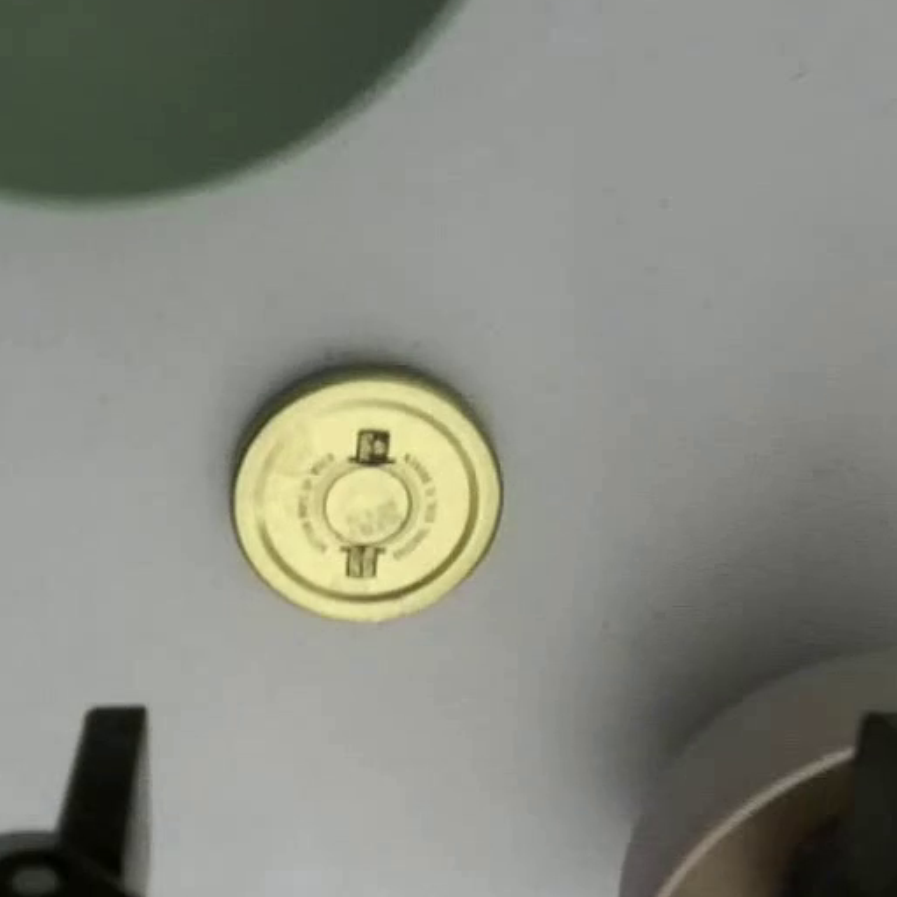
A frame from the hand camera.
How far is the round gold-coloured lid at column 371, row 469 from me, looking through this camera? 310 mm
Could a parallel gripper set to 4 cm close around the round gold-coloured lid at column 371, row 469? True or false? false
